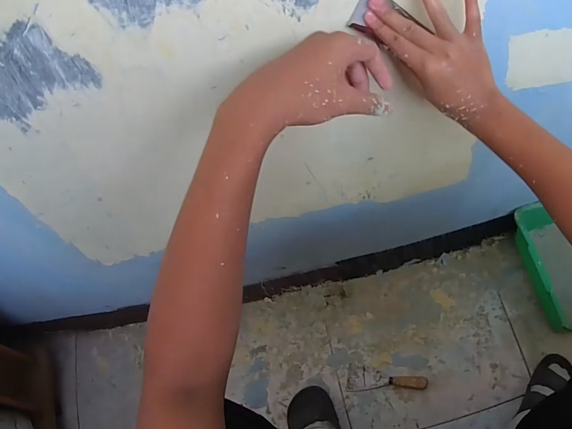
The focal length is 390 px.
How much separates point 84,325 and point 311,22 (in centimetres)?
111.2

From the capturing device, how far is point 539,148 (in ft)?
1.034

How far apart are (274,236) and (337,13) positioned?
17.28 inches

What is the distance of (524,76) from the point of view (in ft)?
1.476

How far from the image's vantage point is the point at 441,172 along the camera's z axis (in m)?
0.616

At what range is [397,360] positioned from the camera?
795 millimetres

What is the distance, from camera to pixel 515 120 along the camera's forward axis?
341 mm

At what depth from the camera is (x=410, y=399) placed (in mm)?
745

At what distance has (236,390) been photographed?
0.865 m

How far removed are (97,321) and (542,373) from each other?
116.0 centimetres

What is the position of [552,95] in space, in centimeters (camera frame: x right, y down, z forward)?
(40.7, -18.7, 48.0)

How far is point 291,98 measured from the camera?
28.6cm

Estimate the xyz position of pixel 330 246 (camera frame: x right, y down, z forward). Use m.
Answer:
(0.090, 0.064, 0.787)

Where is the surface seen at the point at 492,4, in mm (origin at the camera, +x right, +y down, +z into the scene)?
(227, -247, 357)

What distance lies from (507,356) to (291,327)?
502 mm

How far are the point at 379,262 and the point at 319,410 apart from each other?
0.366 metres

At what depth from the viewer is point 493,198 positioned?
702 mm
